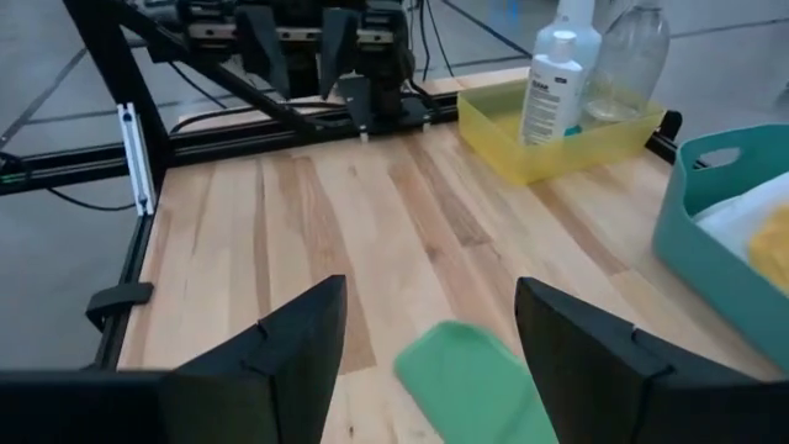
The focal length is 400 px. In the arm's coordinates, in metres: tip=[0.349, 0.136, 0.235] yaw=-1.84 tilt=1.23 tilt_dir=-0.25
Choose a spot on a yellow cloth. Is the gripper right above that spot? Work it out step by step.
Yellow cloth: at (768, 247)
Where the gripper would land: below the image
Gap right in the image ≈ 0.320 m
Gap up in the image ≈ 0.193 m
Image right, in the arm's axes = (cos(yaw), sin(yaw)) = (cos(-1.84), sin(-1.84)) = (-0.266, -0.964)
Image up, in the arm's axes = (-sin(yaw), cos(yaw)) = (0.964, -0.266)
Move = gap right × image right + gap up × image up = 0.320 × (-0.266, -0.964) + 0.193 × (0.964, -0.266) = (0.101, -0.360) m
Goal = tip + move = (0.349, 0.136) + (0.101, -0.360) = (0.450, -0.224) m
Distance to move = √(0.101² + (-0.360)²) = 0.374 m
Lined up (within 0.02 m)? 0.374 ≥ 0.02, so no
